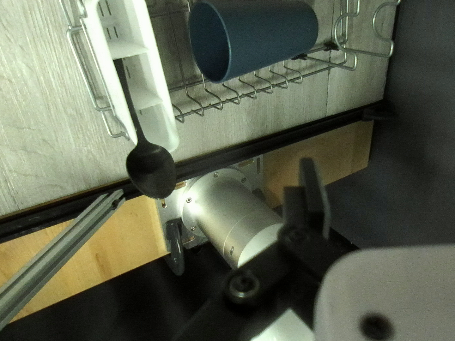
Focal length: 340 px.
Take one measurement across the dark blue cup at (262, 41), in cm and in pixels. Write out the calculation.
Actual span ≈ 15.8 cm
Edges: (190, 41), (315, 41)
Span in pixels = 315 - 190 = 125 px
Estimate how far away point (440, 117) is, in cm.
65.2
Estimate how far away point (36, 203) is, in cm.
40.8
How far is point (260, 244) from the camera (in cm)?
42.1
